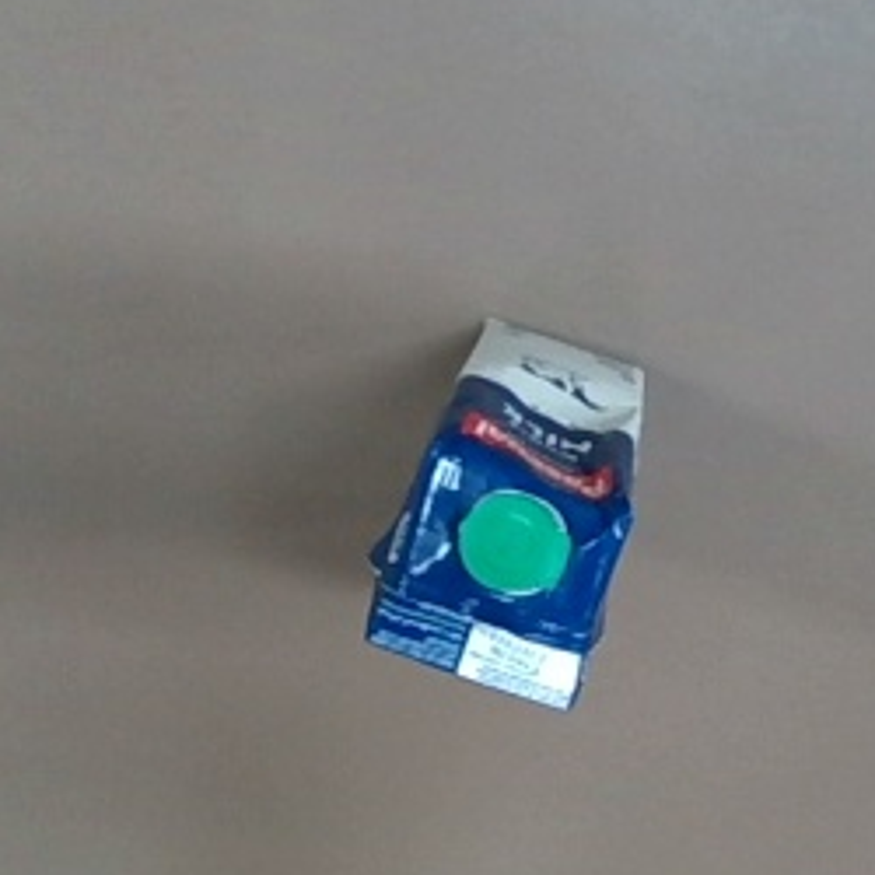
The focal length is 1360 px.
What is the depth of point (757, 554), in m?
0.639
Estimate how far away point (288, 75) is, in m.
0.595
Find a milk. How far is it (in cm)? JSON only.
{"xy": [505, 537], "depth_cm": 42.7}
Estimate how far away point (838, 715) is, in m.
0.657
